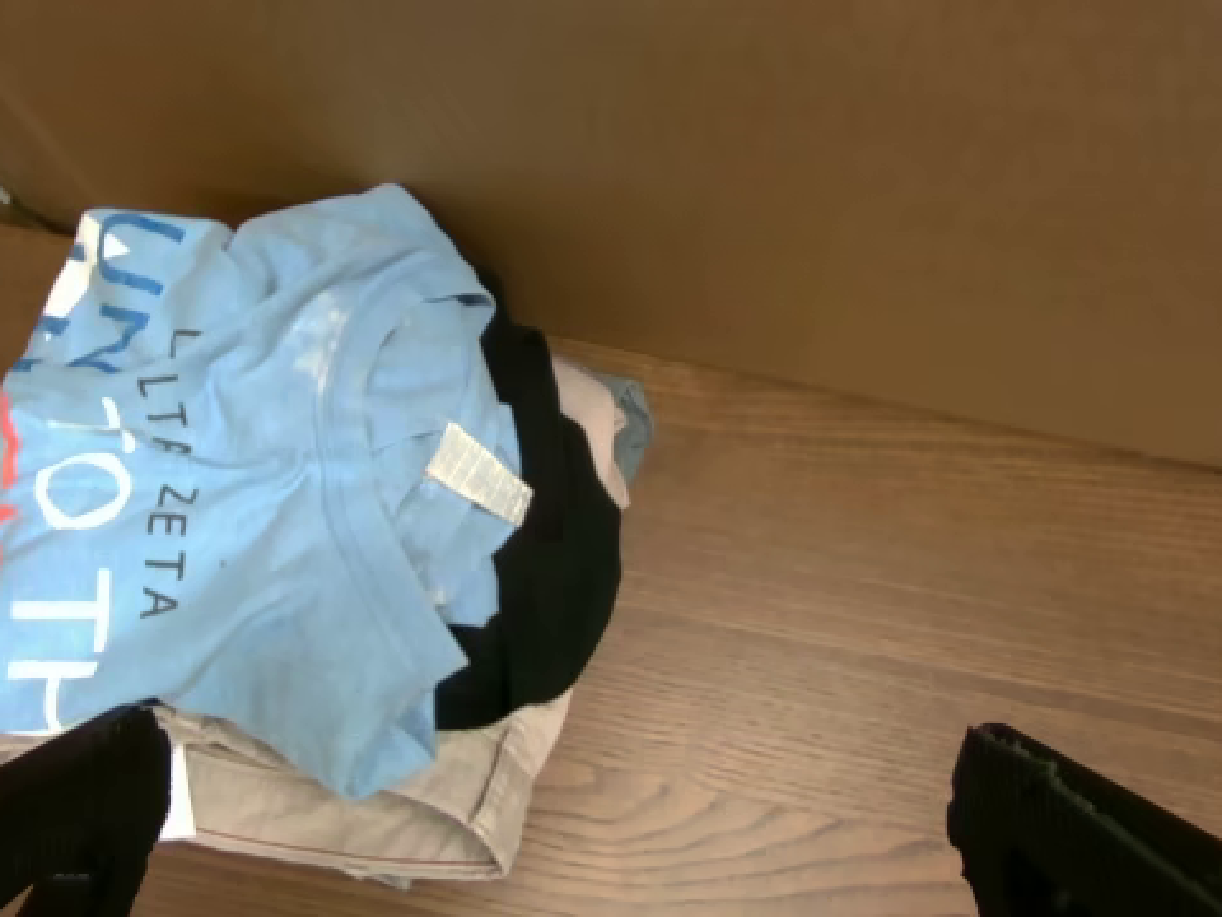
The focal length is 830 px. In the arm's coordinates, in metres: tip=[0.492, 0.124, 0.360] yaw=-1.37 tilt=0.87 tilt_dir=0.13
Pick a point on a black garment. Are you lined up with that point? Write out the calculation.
Black garment: pixel (530, 648)
Spot straight below the gripper: (504, 805)
Gap right in the image ≈ 0.008 m
Gap up in the image ≈ 0.063 m
Image right, in the arm's axes = (cos(yaw), sin(yaw)) = (cos(-1.37), sin(-1.37)) = (0.199, -0.980)
Image up, in the arm's axes = (-sin(yaw), cos(yaw)) = (0.980, 0.199)
Move = gap right × image right + gap up × image up = 0.008 × (0.199, -0.980) + 0.063 × (0.980, 0.199) = (0.063, 0.005) m
New position = tip + move = (0.492, 0.124) + (0.063, 0.005) = (0.555, 0.129) m
Length of the move = √(0.063² + 0.005²) = 0.063 m
Lined up (within 0.02 m)? 0.063 ≥ 0.02, so no
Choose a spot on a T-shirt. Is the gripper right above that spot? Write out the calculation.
T-shirt: pixel (225, 538)
Spot straight below the gripper: (504, 805)
Gap right in the image ≈ -0.114 m
Gap up in the image ≈ 0.093 m
Image right, in the arm's axes = (cos(yaw), sin(yaw)) = (cos(-1.37), sin(-1.37)) = (0.199, -0.980)
Image up, in the arm's axes = (-sin(yaw), cos(yaw)) = (0.980, 0.199)
Move = gap right × image right + gap up × image up = -0.114 × (0.199, -0.980) + 0.093 × (0.980, 0.199) = (0.068, 0.130) m
New position = tip + move = (0.492, 0.124) + (0.068, 0.130) = (0.560, 0.254) m
Length of the move = √(0.068² + 0.130²) = 0.147 m
Lined up (within 0.02 m)? 0.147 ≥ 0.02, so no
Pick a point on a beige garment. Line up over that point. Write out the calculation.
Beige garment: pixel (436, 829)
Spot straight below the gripper: (504, 805)
Gap right in the image ≈ -0.030 m
Gap up in the image ≈ -0.010 m
Image right, in the arm's axes = (cos(yaw), sin(yaw)) = (cos(-1.37), sin(-1.37)) = (0.199, -0.980)
Image up, in the arm's axes = (-sin(yaw), cos(yaw)) = (0.980, 0.199)
Move = gap right × image right + gap up × image up = -0.030 × (0.199, -0.980) + (-0.010) × (0.980, 0.199) = (-0.016, 0.027) m
New position = tip + move = (0.492, 0.124) + (-0.016, 0.027) = (0.476, 0.151) m
Length of the move = √((-0.016)² + 0.027²) = 0.031 m
Lined up before the move (within 0.02 m)? 0.031 ≥ 0.02, so no
